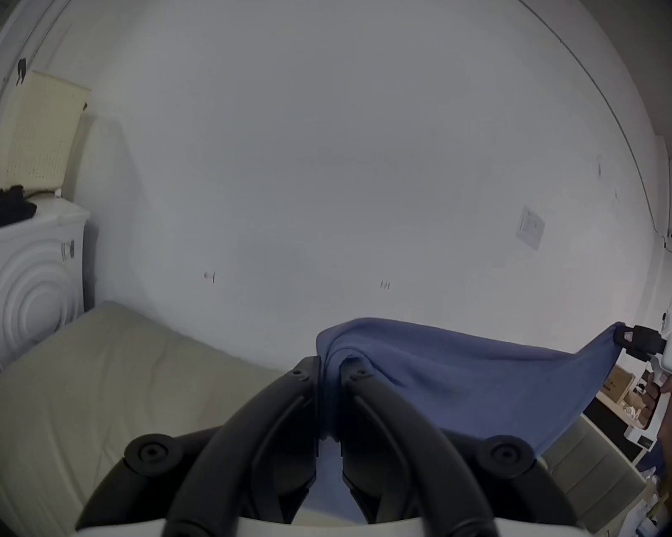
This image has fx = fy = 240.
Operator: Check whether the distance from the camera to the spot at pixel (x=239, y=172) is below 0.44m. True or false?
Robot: False
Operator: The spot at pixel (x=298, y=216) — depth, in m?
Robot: 0.817m
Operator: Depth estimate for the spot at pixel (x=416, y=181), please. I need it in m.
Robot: 0.811m
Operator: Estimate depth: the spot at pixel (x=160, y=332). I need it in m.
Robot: 0.759m
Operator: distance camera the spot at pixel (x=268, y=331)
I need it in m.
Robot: 0.917m
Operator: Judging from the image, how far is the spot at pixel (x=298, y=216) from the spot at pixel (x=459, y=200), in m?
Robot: 0.627m
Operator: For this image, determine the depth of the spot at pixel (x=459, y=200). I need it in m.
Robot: 0.836m
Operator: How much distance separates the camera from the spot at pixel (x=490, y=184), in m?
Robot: 0.827m
